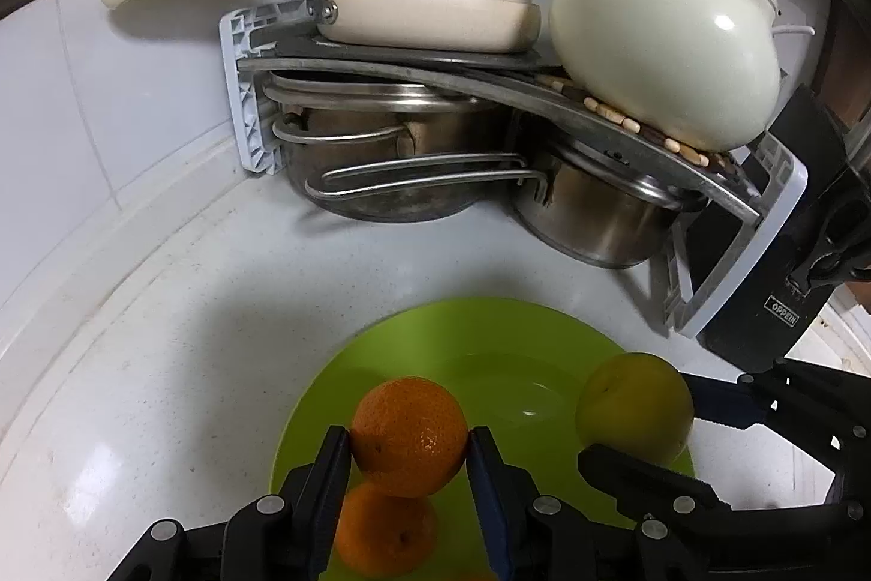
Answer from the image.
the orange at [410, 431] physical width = 3.7 centimeters
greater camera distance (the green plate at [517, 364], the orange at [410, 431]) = the green plate
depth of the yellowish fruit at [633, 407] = 11.0 centimeters
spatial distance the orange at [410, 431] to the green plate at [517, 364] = 11.2 centimeters
